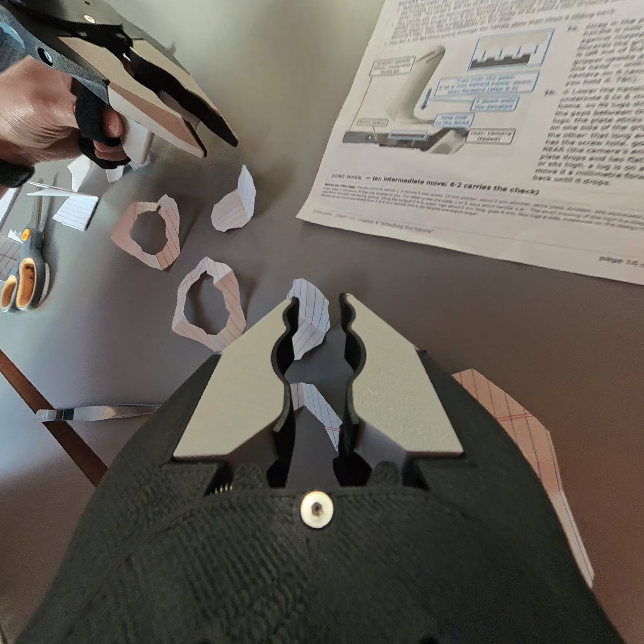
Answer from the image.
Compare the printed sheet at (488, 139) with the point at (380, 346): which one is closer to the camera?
The point at (380, 346)

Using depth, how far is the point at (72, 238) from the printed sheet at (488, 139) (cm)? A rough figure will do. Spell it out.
Forty-six centimetres

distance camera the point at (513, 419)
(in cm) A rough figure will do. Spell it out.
Thirteen centimetres

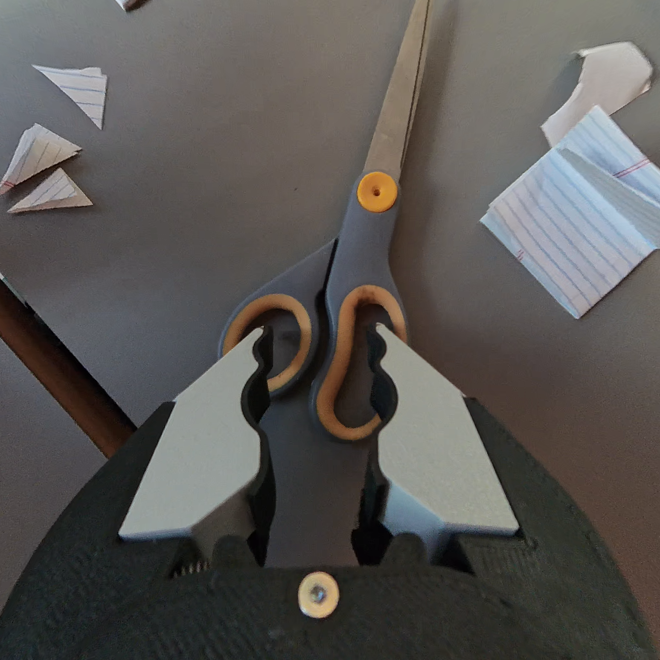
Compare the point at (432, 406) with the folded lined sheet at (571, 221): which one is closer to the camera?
The point at (432, 406)

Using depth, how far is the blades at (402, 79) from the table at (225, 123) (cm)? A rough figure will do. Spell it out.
Eight centimetres

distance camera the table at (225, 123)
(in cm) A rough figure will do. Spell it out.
Seventeen centimetres

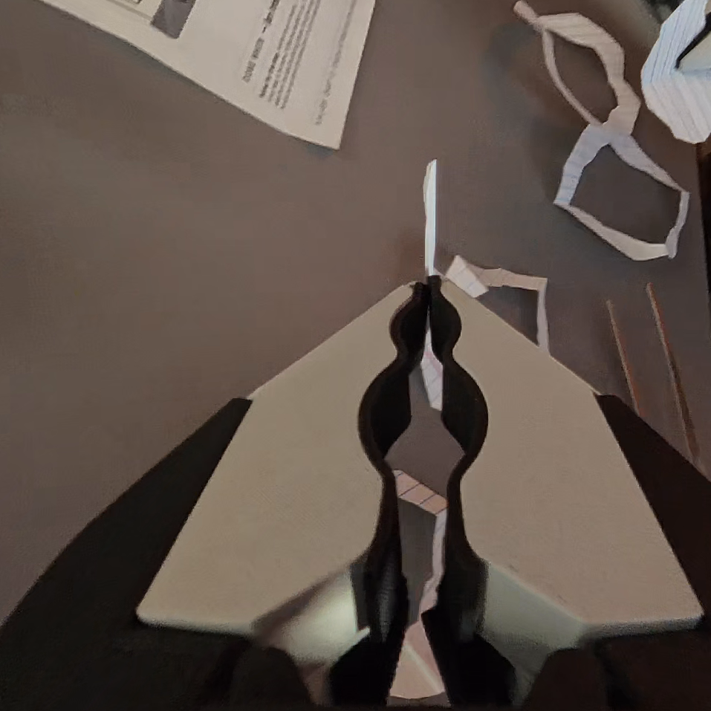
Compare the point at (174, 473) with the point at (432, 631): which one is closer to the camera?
The point at (174, 473)

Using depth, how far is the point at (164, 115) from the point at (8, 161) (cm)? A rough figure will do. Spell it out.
Five centimetres

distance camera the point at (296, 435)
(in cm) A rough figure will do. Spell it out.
Nine centimetres

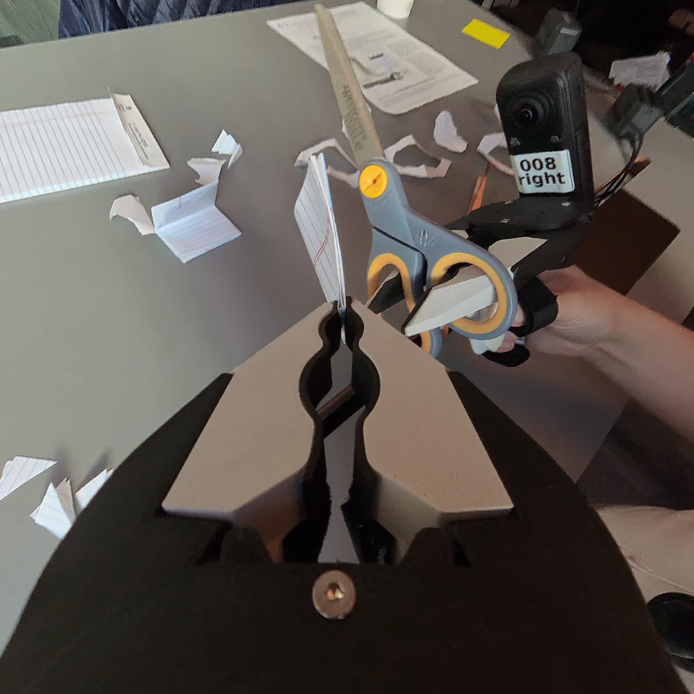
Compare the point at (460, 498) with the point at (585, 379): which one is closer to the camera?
The point at (460, 498)

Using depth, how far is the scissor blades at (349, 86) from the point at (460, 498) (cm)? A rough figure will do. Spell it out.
Twenty-four centimetres

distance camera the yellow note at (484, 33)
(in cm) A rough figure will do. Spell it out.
Sixty-eight centimetres

